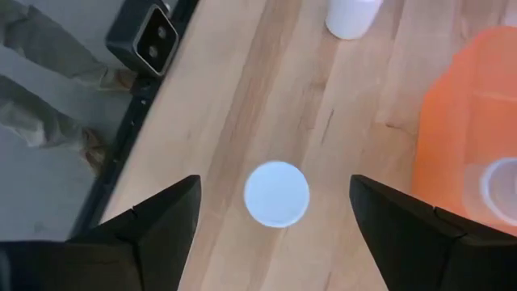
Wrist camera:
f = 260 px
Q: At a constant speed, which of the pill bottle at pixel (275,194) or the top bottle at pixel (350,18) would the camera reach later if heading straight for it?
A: The top bottle.
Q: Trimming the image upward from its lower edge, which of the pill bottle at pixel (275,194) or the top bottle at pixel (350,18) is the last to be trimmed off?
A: The top bottle.
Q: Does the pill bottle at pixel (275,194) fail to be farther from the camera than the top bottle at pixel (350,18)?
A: Yes.
